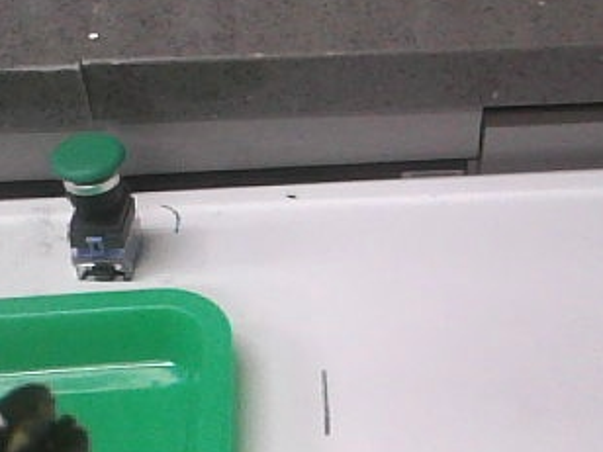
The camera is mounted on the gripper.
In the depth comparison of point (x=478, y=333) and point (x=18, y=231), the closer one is point (x=478, y=333).
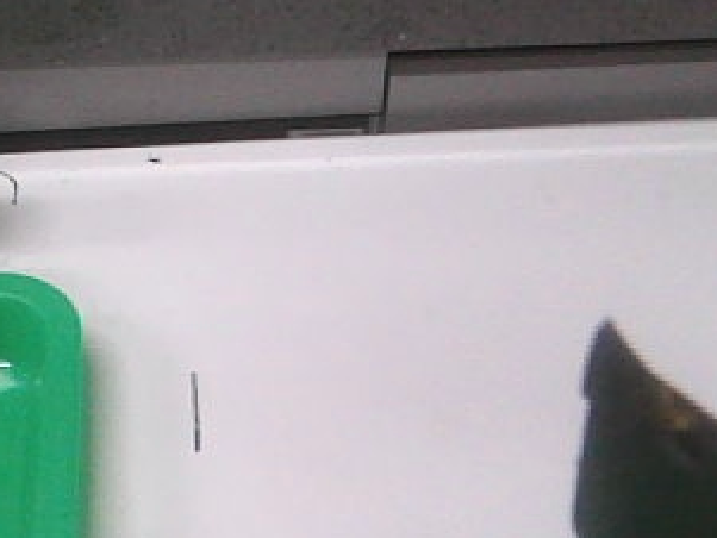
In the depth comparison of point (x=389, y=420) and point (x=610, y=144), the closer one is point (x=389, y=420).
